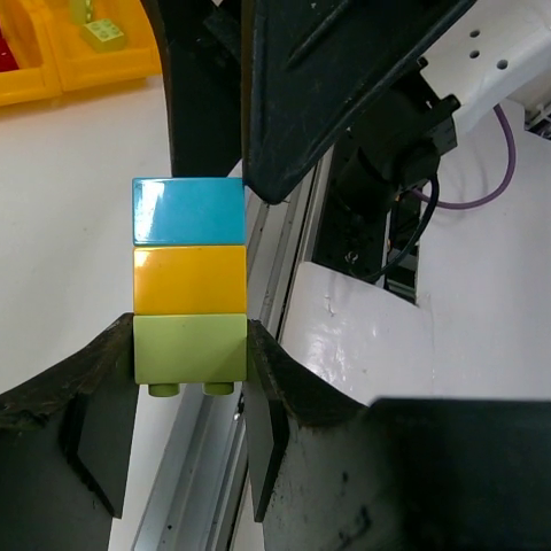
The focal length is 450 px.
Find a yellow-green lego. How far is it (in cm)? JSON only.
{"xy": [101, 33], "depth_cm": 51.9}
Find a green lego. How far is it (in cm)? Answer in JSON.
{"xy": [201, 347], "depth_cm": 12.7}
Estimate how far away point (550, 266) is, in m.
0.52
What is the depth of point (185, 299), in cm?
12.6
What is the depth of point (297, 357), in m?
0.40
